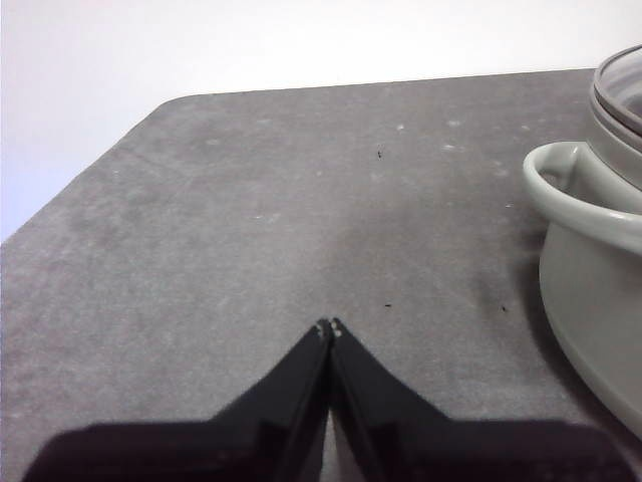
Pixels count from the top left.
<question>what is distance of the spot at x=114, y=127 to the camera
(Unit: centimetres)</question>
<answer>The camera is 79.8 cm from the spot at x=114, y=127.</answer>
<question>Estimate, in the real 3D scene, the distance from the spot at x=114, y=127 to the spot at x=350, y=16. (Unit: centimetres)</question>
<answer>roughly 44.2 cm</answer>
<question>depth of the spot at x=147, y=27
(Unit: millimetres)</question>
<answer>Roughly 717 mm from the viewpoint.</answer>
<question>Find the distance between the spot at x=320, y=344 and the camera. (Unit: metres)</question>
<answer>The spot at x=320, y=344 sits about 0.110 m away.</answer>
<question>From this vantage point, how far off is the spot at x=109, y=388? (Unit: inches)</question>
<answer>The spot at x=109, y=388 sits about 10.5 in away.</answer>
